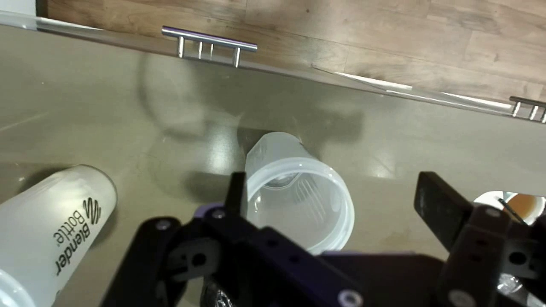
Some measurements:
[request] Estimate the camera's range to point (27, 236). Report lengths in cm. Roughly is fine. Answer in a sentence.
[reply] The camera sees point (27, 236) at a depth of 22 cm.
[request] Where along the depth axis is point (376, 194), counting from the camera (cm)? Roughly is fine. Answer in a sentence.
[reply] Point (376, 194) sits 40 cm from the camera.
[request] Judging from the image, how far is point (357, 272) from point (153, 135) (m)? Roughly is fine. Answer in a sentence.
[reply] The estimated distance from point (153, 135) to point (357, 272) is 0.30 m.
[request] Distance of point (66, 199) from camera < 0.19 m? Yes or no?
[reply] no
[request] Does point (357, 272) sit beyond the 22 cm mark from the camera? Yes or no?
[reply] no
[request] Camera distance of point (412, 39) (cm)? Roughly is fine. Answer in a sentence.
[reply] Measured from the camera, point (412, 39) is 130 cm away.
